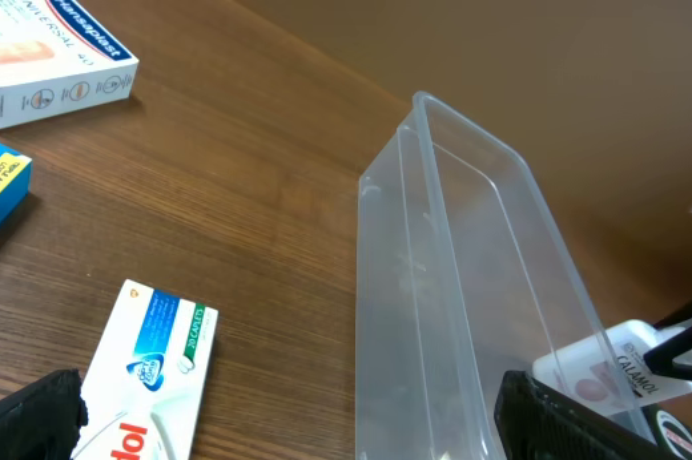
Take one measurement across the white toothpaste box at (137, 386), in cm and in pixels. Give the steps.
True span ≈ 5.0 cm
Edge pixels: (86, 376), (200, 400)
Apparent span = √((200 − 86)² + (400 − 376)²) = 116 px
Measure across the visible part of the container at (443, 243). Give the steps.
True span ≈ 15.8 cm
Edge pixels: (358, 285), (582, 285)
Apparent span = 582 − 358 = 224 px
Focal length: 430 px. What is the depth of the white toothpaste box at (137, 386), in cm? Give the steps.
Distance from the camera = focal length × true span ÷ apparent span = 430 × 5.0 ÷ 116 = 18.5 cm
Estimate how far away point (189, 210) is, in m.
0.295
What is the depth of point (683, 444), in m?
0.390
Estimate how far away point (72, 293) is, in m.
0.221
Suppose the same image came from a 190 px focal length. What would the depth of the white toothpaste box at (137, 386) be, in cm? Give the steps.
Distance from the camera = focal length × true span ÷ apparent span = 190 × 5.0 ÷ 116 = 8.2 cm
